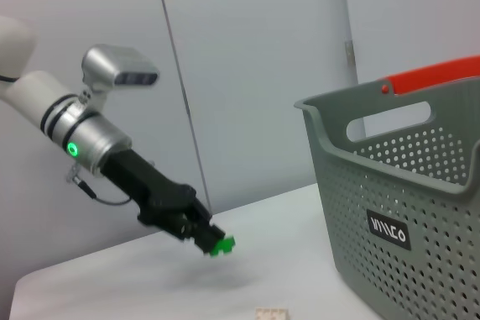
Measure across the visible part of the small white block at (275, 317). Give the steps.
Actual span ≈ 3.4 cm
Edge pixels: (255, 317), (288, 317)
Span in pixels = 288 - 255 = 33 px
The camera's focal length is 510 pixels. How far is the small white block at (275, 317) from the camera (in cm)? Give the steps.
Distance = focal length × actual span / span in pixels = 510 × 3.4 / 33 = 52.5 cm
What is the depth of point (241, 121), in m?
0.880
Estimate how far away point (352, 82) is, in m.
0.903
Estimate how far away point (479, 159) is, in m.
0.289
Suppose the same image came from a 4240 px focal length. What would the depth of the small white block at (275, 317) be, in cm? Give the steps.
Distance = focal length × actual span / span in pixels = 4240 × 3.4 / 33 = 436.8 cm
